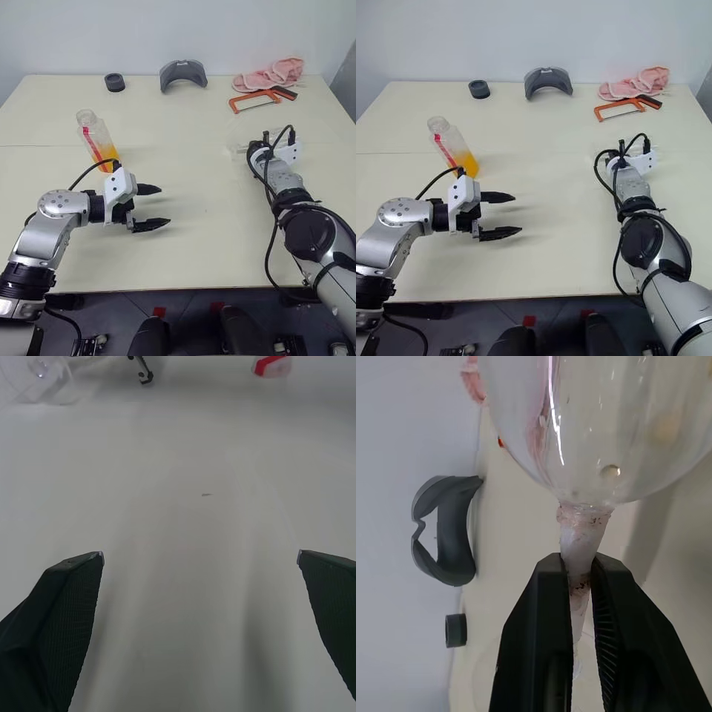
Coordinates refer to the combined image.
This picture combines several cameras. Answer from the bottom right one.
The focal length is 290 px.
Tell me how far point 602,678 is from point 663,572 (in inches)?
2.27

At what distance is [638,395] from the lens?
0.060 m

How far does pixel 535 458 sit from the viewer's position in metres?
0.075

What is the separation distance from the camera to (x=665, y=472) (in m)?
0.069

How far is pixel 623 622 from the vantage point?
6.3cm

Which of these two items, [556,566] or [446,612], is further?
[446,612]

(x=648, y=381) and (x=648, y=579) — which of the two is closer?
(x=648, y=381)

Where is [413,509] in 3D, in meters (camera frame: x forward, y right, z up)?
(0.413, -0.167, 0.035)

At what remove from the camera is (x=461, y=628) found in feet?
1.815

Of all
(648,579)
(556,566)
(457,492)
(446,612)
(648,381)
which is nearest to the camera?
(648,381)

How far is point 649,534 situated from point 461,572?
375 millimetres

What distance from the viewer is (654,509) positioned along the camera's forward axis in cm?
12.1

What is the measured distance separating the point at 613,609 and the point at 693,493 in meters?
0.062

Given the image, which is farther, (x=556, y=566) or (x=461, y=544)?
(x=461, y=544)

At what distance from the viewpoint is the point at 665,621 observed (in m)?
0.065

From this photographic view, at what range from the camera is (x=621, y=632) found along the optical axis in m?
0.061

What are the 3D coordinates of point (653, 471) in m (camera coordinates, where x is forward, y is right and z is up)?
(0.069, 0.029, 0.015)

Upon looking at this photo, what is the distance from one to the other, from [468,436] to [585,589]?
44.1 cm

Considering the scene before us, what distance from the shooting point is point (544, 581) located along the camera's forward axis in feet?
0.246

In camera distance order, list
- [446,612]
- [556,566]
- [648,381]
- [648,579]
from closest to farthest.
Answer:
1. [648,381]
2. [556,566]
3. [648,579]
4. [446,612]

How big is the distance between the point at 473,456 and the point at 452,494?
0.359ft

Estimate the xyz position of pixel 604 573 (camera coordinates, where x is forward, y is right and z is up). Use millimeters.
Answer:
(79, 19, -11)

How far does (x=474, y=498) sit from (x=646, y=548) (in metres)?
0.405
